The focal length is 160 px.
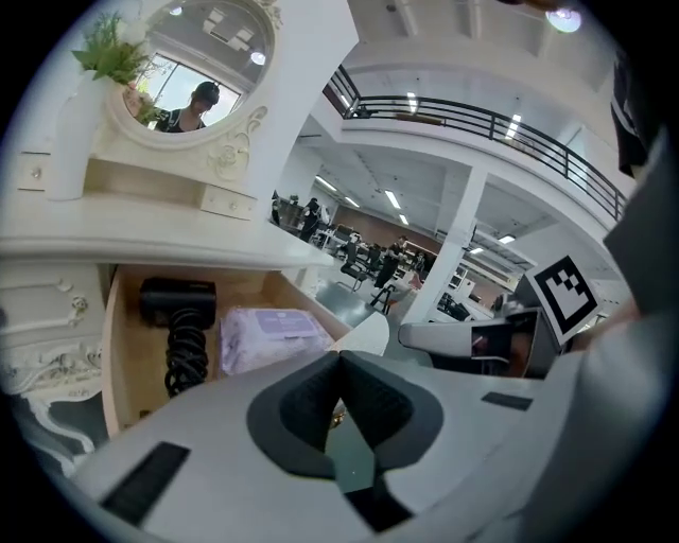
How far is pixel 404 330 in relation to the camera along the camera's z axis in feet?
0.499

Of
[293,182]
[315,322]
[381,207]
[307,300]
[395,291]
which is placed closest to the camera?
[315,322]

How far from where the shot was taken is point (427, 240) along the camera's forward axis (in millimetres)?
4319

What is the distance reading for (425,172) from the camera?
2498 mm

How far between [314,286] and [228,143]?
55.3 cm

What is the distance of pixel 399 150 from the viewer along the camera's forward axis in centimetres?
198.6

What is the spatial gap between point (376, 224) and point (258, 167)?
4887 millimetres

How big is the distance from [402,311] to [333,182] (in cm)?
400.8

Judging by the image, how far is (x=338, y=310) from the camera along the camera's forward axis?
1889mm

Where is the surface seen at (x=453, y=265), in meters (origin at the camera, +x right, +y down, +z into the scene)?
(1.390, -0.028, 1.673)

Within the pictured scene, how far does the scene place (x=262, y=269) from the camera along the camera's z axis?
0.267 m

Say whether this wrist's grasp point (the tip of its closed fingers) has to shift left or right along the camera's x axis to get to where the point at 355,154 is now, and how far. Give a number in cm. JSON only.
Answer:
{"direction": "right", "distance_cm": 37.2}

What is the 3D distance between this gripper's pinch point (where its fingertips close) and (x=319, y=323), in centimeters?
18.8

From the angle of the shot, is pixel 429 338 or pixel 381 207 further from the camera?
pixel 381 207

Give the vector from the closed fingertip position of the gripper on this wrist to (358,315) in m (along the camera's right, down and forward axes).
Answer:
(0.242, 0.539, 1.814)

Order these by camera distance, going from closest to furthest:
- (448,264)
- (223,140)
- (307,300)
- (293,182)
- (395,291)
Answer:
(307,300) → (223,140) → (448,264) → (395,291) → (293,182)

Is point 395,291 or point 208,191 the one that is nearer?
point 208,191

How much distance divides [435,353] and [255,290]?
37.5cm

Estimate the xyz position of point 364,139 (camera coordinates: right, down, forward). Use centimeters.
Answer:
(44.4, -215.9, 222.8)

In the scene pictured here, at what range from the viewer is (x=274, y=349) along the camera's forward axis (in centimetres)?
17.5

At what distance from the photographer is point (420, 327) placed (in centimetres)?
14.0

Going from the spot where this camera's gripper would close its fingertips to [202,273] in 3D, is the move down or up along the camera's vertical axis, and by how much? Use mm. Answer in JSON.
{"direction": "up", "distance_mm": 45}

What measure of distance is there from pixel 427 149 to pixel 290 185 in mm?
3064

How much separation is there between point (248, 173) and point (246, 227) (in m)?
0.268

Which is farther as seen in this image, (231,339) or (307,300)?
(307,300)

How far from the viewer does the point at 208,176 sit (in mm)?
389

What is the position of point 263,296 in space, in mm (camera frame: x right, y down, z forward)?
(-183, 70, 369)
